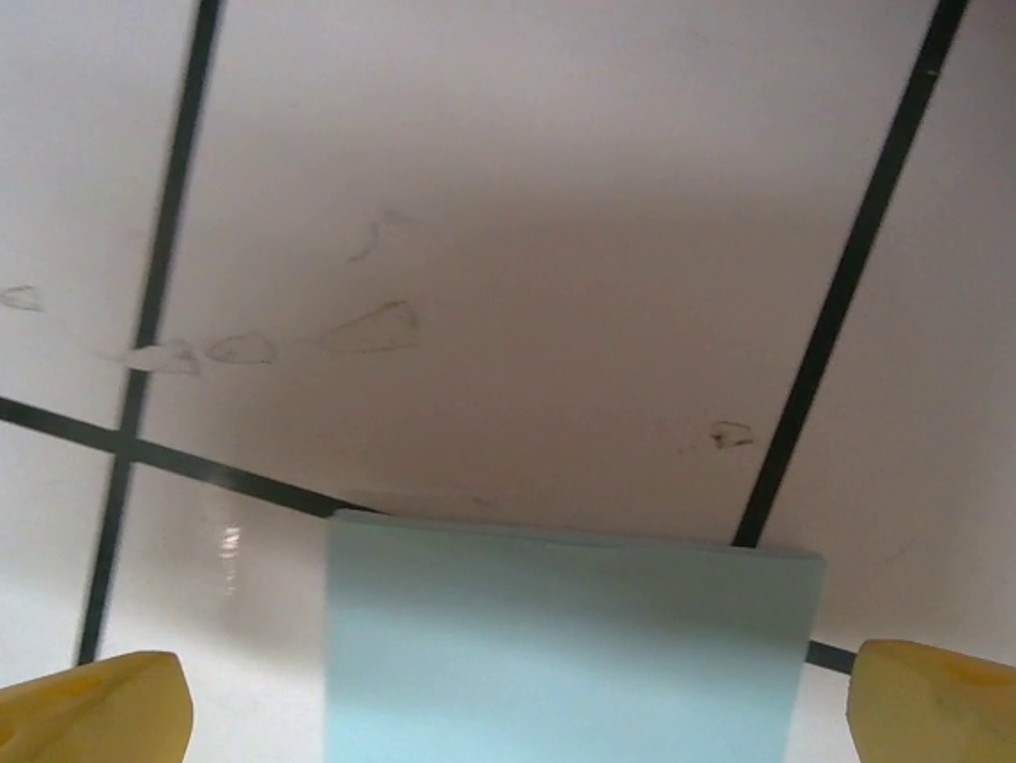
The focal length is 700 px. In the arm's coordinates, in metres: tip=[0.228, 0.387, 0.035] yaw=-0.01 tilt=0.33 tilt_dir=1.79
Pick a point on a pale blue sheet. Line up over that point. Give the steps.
Pale blue sheet: pixel (546, 673)
Spot straight below the gripper: (524, 622)
Gap right in the picture ≈ 0.004 m
Gap up in the picture ≈ -0.010 m
Picture right, in the arm's axes = (cos(yaw), sin(yaw)) = (cos(-0.01), sin(-0.01)) = (1.000, -0.010)
Picture up, in the arm's axes = (-sin(yaw), cos(yaw)) = (0.010, 1.000)
Move = gap right × picture right + gap up × picture up = 0.004 × (1.000, -0.010) + (-0.010) × (0.010, 1.000) = (0.004, -0.010) m
New position = tip + move = (0.228, 0.387) + (0.004, -0.010) = (0.232, 0.377) m
Length of the move = √(0.004² + (-0.010)²) = 0.011 m
Lined up before moving (within 0.02 m)? 0.011 < 0.02, so yes
